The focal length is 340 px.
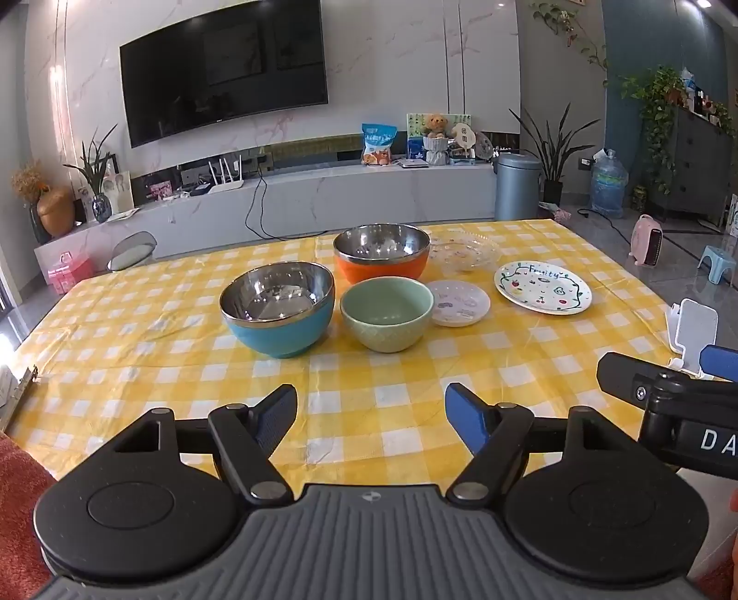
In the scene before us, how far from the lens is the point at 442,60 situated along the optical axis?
5.118 ft

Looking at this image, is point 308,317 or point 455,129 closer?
point 308,317

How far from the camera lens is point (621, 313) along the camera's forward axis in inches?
15.08

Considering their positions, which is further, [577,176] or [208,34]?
[577,176]

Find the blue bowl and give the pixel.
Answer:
(279, 309)

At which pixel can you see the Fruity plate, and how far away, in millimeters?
(542, 286), 442 millimeters

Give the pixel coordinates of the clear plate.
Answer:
[466,252]

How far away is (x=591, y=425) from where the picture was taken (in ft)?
0.261

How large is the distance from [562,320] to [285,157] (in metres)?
1.817

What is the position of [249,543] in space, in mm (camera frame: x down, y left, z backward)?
(39, 20, -45)

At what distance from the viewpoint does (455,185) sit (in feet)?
5.695

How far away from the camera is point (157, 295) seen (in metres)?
0.509

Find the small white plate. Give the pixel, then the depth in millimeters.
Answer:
[459, 303], 427 millimeters

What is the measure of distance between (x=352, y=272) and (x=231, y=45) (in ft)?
5.811

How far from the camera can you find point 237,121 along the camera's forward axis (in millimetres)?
1629

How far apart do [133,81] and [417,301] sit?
2111 mm

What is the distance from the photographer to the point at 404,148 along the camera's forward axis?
6.096 feet

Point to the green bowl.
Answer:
(386, 314)

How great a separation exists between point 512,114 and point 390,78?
2.567 feet

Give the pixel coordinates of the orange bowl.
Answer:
(381, 254)

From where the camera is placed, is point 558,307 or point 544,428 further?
point 558,307

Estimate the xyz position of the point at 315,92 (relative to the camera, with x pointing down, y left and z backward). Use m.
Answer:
(-1.137, 0.287, -1.547)

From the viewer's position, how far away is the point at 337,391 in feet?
1.047
